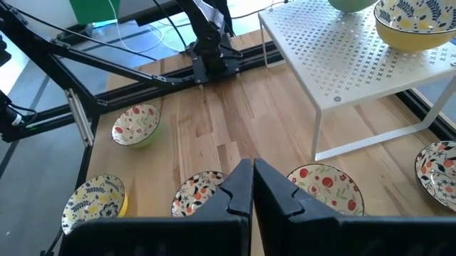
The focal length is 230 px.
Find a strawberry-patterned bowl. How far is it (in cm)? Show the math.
Location: (135, 125)
Edges: (126, 145), (145, 103)
Apparent span = √((145 − 126)² + (145 − 103)²) = 46 px
Physical span ≈ 11.0 cm
Depth = focal length × physical span ÷ apparent span = 230 × 11.0 ÷ 46 = 55.0 cm
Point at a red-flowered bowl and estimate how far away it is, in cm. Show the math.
Location: (436, 158)
Edges: (435, 143), (435, 198)
Apparent span = 198 − 143 = 55 px
Physical span ≈ 8.7 cm
Depth = focal length × physical span ÷ apparent span = 230 × 8.7 ÷ 55 = 36.4 cm
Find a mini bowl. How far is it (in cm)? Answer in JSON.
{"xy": [98, 200], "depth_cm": 47.0}
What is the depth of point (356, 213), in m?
0.338
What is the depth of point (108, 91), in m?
0.692
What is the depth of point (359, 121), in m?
0.481
